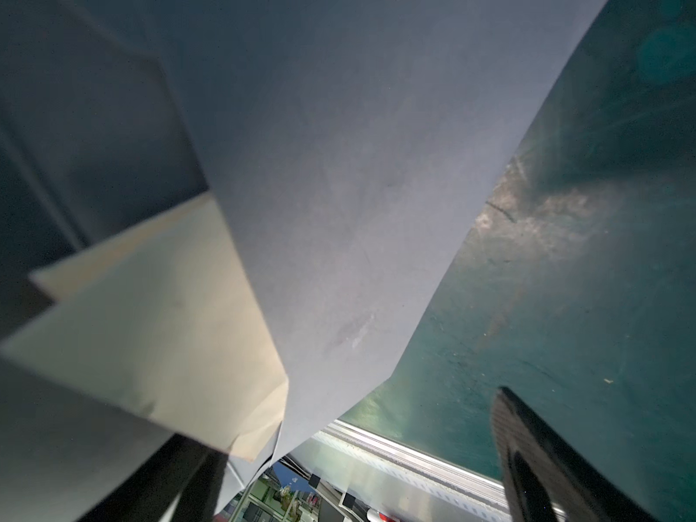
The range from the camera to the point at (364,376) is 0.151 meters.
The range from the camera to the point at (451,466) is 0.317 meters.
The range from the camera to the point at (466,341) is 0.169 meters.
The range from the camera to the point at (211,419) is 0.087 meters.
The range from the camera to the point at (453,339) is 0.174 meters.
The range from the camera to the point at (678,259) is 0.093 meters.
